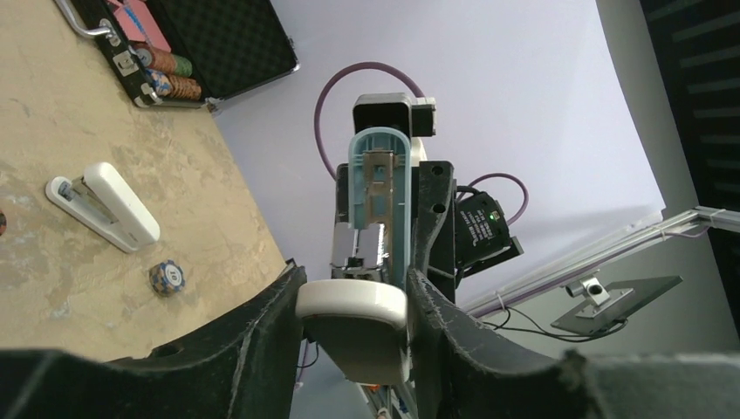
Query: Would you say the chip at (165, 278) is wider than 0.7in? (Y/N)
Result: Y
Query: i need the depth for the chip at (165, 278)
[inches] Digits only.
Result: 17
